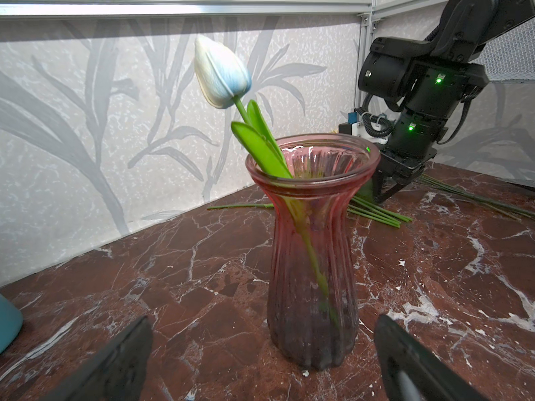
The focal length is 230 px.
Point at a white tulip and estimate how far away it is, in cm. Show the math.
Location: (222, 74)
Opposite edges: (199, 83), (234, 53)
Apparent size = sqrt((234 - 199)^2 + (83 - 53)^2) = 46 px
Real size: about 3.0 cm
Distance from the camera = focal length * real size / apparent size = 230 * 3.0 / 46 = 15.0 cm
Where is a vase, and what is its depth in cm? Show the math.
Location: (311, 313)
Opposite edges: (287, 357), (316, 134)
Apparent size = sqrt((316 - 287)^2 + (357 - 134)^2) = 225 px
Real size: about 21.9 cm
Distance from the camera = focal length * real size / apparent size = 230 * 21.9 / 225 = 22.4 cm
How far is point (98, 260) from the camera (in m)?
0.437
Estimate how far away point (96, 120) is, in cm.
43.7
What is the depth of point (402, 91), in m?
0.310
